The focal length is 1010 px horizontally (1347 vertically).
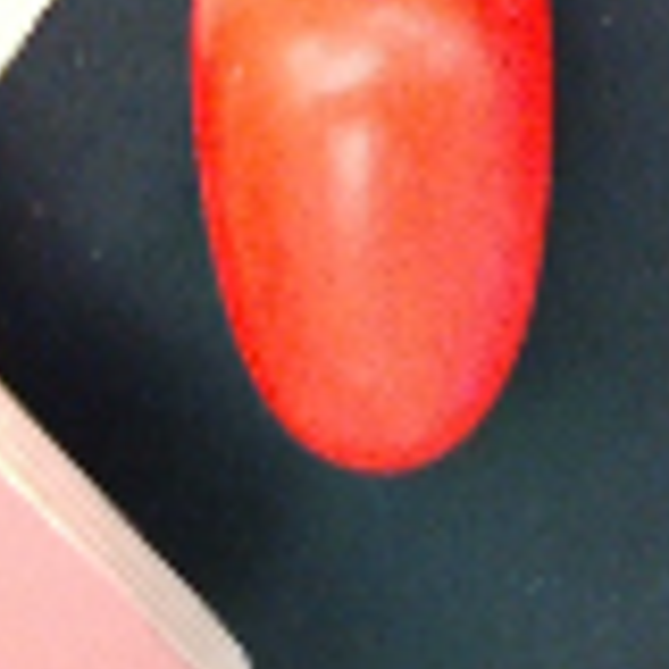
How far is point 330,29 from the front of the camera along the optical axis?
11.7 cm

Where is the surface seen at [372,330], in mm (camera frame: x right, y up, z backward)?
(5, 0, -125)

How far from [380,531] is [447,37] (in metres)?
0.087

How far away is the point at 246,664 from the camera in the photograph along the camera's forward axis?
0.167 m

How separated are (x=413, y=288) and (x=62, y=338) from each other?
0.076m

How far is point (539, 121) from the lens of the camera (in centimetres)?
12.6

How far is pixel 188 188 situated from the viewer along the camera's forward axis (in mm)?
165

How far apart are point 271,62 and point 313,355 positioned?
28mm

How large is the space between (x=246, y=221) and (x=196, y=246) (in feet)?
0.137

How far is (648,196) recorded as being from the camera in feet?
0.531

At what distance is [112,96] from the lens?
161 mm

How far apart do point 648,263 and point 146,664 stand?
9.3 cm

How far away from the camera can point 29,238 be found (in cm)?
16.9

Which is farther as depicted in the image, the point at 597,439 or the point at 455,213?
the point at 597,439

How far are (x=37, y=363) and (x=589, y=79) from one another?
0.321ft

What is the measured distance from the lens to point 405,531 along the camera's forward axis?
0.186 meters

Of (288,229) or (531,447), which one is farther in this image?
(531,447)

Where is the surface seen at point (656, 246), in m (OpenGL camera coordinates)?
(0.052, 0.011, -0.165)

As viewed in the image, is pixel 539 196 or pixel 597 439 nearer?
pixel 539 196

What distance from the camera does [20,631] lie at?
15.1 centimetres

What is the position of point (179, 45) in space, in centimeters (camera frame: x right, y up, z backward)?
(-2.3, 3.3, -15.7)
